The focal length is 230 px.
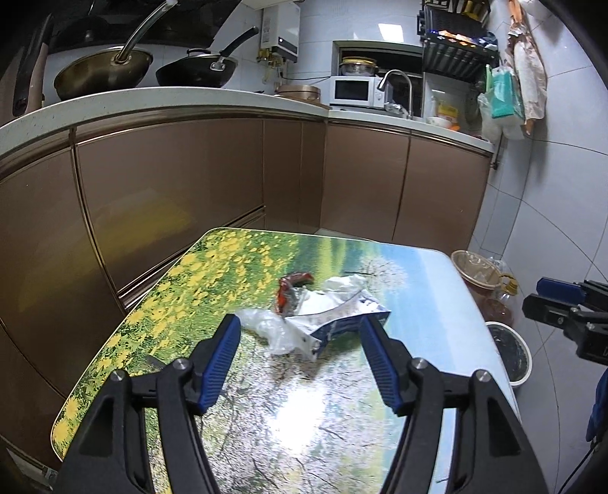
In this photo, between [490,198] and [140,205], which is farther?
[490,198]

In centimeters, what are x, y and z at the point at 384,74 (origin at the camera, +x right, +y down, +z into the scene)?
(66.1, -143.6, 134.1)

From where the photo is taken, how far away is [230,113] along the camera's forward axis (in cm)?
51.7

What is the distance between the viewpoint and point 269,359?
10.33 inches

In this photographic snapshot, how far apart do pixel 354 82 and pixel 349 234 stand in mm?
1157

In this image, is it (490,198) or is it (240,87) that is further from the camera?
(240,87)

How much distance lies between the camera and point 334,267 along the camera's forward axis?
0.43 metres

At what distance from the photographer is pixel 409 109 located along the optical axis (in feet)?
3.94

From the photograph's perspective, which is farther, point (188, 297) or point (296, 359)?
point (188, 297)

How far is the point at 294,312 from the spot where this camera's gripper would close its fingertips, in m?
0.17

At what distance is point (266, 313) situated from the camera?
0.941 feet

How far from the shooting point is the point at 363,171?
3.853 ft

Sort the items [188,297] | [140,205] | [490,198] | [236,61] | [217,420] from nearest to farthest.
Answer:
[217,420] < [188,297] < [140,205] < [236,61] < [490,198]

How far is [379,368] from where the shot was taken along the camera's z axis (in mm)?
86

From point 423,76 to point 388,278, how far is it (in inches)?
66.06

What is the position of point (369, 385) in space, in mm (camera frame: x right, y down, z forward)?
(79, 148, 231)

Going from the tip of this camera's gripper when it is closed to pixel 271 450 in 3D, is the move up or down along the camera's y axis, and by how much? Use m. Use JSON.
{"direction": "down", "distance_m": 0.151}

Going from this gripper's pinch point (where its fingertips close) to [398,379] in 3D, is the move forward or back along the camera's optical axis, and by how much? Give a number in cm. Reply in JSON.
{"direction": "back", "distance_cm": 6.0}

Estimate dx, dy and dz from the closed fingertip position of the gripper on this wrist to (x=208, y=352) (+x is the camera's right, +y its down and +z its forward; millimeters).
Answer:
(-37, 4, -46)

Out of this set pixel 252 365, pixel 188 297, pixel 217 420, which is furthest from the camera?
pixel 188 297

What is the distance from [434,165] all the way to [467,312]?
94.8 cm

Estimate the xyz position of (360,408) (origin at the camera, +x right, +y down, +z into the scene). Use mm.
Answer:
(64, 163, 206)

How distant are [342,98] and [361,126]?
2.109ft

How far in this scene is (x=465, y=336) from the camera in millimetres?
281

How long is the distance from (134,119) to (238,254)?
0.35 m

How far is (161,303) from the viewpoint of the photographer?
328 millimetres

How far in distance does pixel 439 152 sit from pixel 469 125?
1.970 ft
